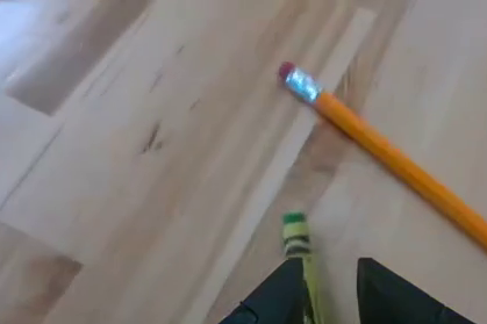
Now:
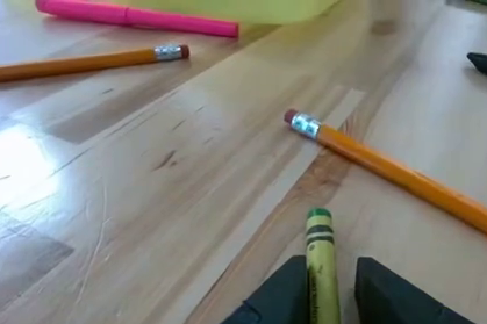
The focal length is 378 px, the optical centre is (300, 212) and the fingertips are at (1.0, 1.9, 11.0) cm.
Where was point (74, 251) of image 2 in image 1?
[83, 265]
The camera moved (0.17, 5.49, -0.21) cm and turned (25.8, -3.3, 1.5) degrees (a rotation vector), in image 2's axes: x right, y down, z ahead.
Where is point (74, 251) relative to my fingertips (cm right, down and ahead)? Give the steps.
Match in image 1: (83, 265)
Lens distortion: small
Without the rotation = (83, 265) rotated by (-25.8, 3.3, -1.5) degrees = (78, 466)
Shift in y = 466 - 251 = 215 px
Pixels from centre = 466 - 212 = 254 px
Depth = (focal length * move down - pixels from centre * move ahead) / shift = (378 * 5.49 - 254 * (-0.21)) / 215 = (2075.22 - (-53.34)) / 215 = 2128.56 / 215 = 9.9 cm
Right of the camera = (x - centre x) * depth / focal length = (74 - 300) * 9.9 / 378 = -5.9 cm
Down from the camera = (y - centre y) * depth / focal length = (251 - 212) * 9.9 / 378 = 1.0 cm
From the fingertips = (right, down, depth) - fingertips = (-5.9, 1.0, 9.9) - (1.0, 1.9, 11.0) = (-6.9, -0.9, -1.1) cm
Would closing now pinch that exact spot? no
